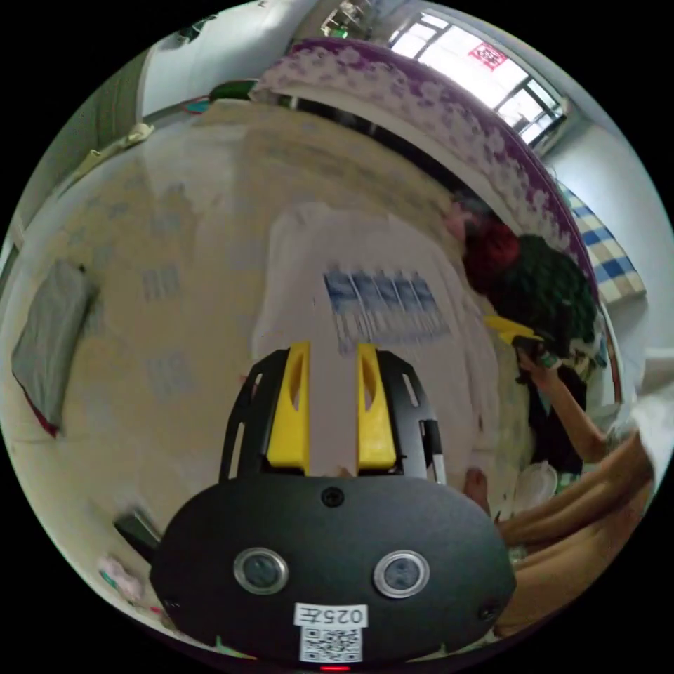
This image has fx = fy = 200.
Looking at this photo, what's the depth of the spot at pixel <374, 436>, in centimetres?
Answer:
7.0 cm
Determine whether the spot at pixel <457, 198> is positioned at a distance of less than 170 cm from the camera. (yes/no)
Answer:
Yes
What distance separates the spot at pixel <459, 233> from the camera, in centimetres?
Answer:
75.7 cm
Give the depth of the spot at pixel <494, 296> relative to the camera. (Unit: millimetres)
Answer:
742 mm
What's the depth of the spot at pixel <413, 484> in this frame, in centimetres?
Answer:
4.8 cm
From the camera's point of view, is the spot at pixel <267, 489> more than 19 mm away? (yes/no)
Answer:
Yes
